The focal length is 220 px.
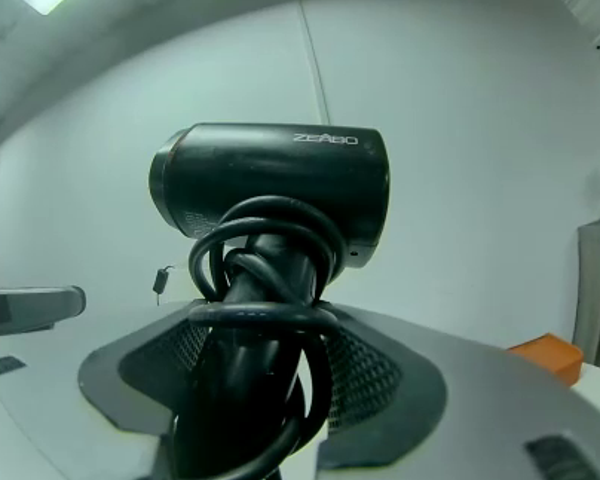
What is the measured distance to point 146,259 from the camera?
771 mm

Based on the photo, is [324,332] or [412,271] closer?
[324,332]

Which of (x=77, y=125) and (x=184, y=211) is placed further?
(x=77, y=125)

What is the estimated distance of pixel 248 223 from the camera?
0.299 ft

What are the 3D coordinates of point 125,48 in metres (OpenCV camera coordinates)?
(-0.986, -1.055, 0.739)

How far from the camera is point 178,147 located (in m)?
0.10

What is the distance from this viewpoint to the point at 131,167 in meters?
0.76

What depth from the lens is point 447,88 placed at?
64.4 cm

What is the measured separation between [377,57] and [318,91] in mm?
281

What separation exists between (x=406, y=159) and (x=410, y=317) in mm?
493

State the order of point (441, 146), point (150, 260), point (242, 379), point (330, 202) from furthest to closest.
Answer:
point (150, 260)
point (441, 146)
point (330, 202)
point (242, 379)

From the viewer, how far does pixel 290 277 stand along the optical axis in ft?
0.30

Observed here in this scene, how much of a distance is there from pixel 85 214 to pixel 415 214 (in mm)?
1393

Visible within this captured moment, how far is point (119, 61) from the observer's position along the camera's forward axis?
2.451ft

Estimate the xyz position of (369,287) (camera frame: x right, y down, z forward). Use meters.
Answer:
(0.211, 0.148, 0.704)

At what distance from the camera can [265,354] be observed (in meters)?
0.08

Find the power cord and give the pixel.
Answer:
(266,317)

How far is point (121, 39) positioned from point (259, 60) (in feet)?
3.41
